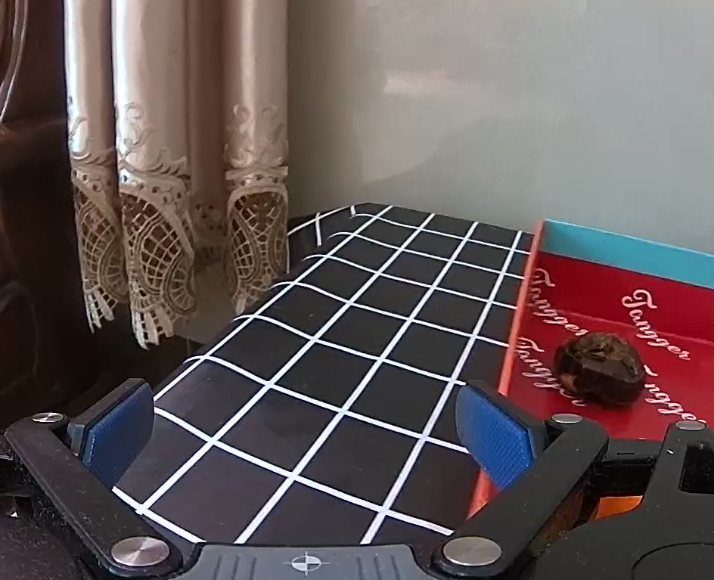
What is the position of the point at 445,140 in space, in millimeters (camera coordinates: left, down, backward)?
(-85, -140, -515)

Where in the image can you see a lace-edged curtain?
(179, 33)

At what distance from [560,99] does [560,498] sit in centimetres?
45.8

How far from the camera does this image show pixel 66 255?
0.552m

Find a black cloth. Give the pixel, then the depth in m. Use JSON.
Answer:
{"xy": [308, 389], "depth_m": 0.265}

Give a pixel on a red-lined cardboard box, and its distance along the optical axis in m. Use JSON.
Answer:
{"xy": [656, 252], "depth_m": 0.311}

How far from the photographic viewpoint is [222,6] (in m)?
0.450

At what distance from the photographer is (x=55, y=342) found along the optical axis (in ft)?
1.882

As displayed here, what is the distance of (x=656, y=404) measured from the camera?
25.9 cm

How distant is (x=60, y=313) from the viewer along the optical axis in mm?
567

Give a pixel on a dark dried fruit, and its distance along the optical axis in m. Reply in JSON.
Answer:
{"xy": [600, 371], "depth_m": 0.246}

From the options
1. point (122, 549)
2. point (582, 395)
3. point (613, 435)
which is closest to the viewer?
point (122, 549)

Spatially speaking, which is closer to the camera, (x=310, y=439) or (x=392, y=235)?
(x=310, y=439)

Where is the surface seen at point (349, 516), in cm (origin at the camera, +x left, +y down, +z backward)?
(0.1, 8.4, -19.8)

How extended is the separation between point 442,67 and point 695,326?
1.042 feet

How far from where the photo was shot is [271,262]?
54.3cm

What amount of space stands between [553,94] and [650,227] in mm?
151

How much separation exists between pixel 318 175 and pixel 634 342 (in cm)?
37.1

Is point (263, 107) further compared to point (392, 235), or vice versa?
point (263, 107)

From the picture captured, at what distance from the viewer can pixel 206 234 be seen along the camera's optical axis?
1.771ft

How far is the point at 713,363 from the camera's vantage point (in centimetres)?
29.3
